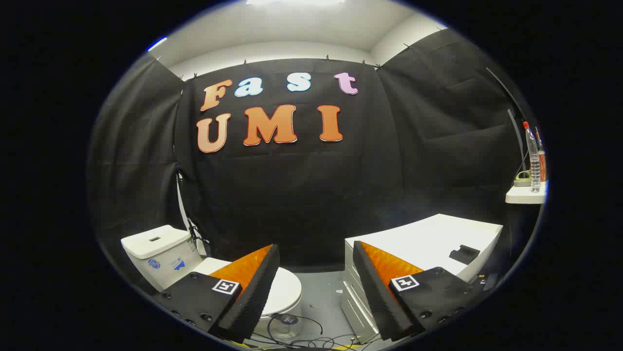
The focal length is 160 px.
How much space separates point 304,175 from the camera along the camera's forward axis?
108.4 centimetres

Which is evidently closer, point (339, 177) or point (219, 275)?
point (219, 275)

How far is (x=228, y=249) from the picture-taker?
3.684 feet

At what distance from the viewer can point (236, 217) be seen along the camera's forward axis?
108.3 centimetres

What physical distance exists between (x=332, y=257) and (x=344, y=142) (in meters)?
1.045

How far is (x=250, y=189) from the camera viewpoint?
106.7 cm

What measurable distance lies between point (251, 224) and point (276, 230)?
0.678 ft

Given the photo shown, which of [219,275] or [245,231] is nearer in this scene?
[219,275]

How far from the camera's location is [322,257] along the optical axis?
1.133 metres

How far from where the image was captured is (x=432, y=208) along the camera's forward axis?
0.875 metres

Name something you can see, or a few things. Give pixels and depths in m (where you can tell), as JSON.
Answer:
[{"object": "small shelf", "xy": [524, 196]}, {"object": "white cabinet", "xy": [428, 244]}, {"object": "cistern", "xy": [158, 253]}, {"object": "clear bottle", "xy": [534, 158]}, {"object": "grey floor", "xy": [326, 293], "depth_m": 0.782}, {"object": "toilet", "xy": [283, 292]}]

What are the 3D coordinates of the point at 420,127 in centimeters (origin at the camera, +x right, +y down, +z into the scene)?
(76.4, -41.5, 89.9)

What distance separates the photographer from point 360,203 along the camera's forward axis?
3.683ft

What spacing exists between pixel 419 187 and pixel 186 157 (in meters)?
1.938

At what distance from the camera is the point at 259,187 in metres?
1.069

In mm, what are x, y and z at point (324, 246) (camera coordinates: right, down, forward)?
(66, 625, 1127)

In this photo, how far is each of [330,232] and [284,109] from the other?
111.1cm
